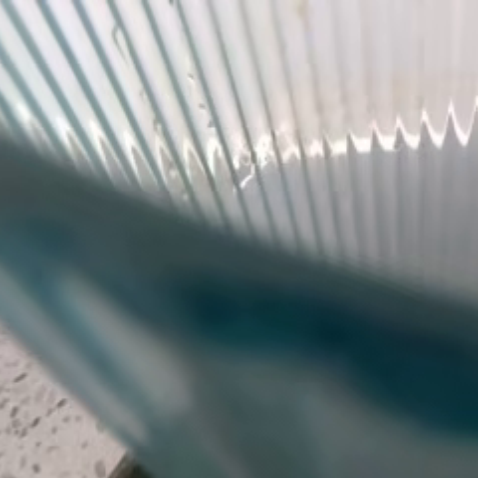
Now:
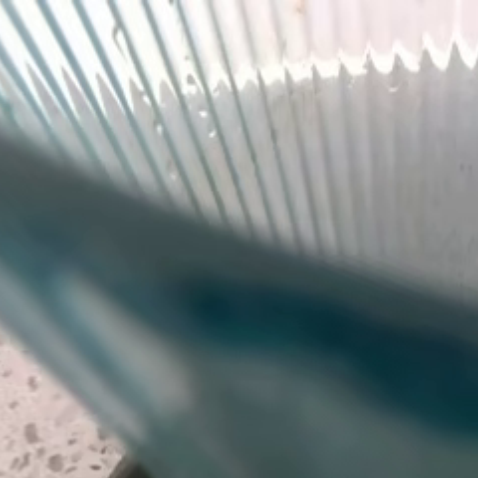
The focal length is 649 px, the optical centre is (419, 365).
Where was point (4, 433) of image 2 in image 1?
[78, 469]
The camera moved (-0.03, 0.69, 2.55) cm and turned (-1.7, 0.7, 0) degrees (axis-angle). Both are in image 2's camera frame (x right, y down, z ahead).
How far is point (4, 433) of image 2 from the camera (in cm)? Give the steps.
Same point in image 1: (78, 469)
Lens distortion: small
Without the rotation = (78, 469) rotated by (1.7, -0.7, 0) degrees = (69, 450)
Shift in x = 69 - 4 = 65 px
Pixels from centre = 69 - 419 = -350 px
Depth = (focal length · move right - pixels from centre · move ahead) / shift = (649 · (-0.03) - (-350) · 2.55) / 65 = (-19.47 - (-892.5)) / 65 = 873.03 / 65 = 13.4 cm
